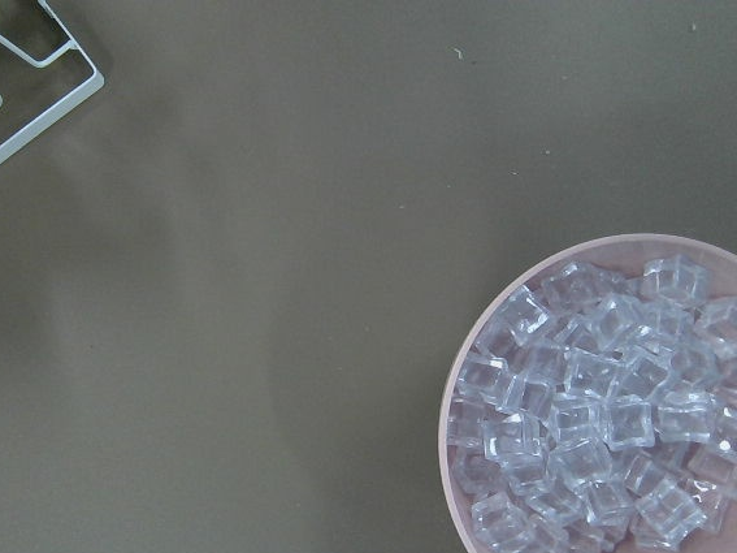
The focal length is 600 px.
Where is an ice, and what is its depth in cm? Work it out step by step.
Pixel: (677, 280)
Endpoints: (643, 271), (708, 287)
Apparent size = √((708 − 643)² + (287 − 271)²) = 67 px
Physical size ≈ 3.3 cm
Depth = focal length × physical size / apparent size = 600 × 3.3 / 67 = 29.6 cm
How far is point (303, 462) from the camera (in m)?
0.378
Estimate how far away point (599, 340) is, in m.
0.317
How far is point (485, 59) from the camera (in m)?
0.387
